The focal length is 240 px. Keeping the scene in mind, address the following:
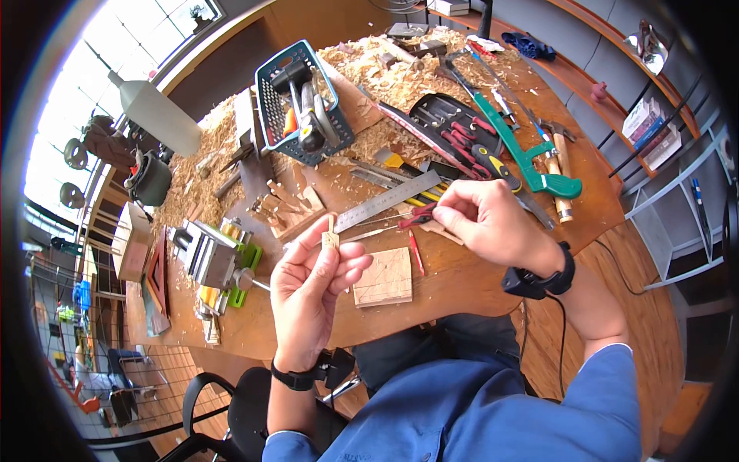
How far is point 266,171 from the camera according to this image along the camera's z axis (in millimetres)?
421

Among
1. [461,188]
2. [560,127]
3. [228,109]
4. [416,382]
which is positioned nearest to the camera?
[461,188]

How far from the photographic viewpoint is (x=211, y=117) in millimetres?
541

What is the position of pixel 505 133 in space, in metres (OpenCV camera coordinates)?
(0.236, -0.202, 0.375)

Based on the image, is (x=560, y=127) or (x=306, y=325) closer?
(x=306, y=325)

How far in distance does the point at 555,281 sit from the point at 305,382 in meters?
0.311

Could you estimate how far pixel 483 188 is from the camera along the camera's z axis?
8.51 inches

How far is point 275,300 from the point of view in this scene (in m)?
0.216

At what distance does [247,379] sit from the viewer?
544mm

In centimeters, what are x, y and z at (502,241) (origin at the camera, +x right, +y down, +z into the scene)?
(11.7, 0.3, 21.1)

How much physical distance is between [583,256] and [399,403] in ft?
4.259

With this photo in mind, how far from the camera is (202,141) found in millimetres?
515

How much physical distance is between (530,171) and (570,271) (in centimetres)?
23.1

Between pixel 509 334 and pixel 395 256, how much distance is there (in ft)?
1.194

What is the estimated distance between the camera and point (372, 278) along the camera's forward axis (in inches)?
14.33

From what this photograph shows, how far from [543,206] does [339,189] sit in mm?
386

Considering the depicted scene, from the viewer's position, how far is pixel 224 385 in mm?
523

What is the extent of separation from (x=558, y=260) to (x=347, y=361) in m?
0.274

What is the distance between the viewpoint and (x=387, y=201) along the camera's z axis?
1.251ft

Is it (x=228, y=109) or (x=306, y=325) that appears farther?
(x=228, y=109)

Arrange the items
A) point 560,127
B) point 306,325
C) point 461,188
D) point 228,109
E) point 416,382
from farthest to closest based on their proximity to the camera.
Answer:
1. point 228,109
2. point 560,127
3. point 416,382
4. point 461,188
5. point 306,325

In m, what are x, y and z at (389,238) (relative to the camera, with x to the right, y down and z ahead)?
(0.012, 0.001, 0.387)

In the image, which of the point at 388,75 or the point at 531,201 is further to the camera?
the point at 388,75
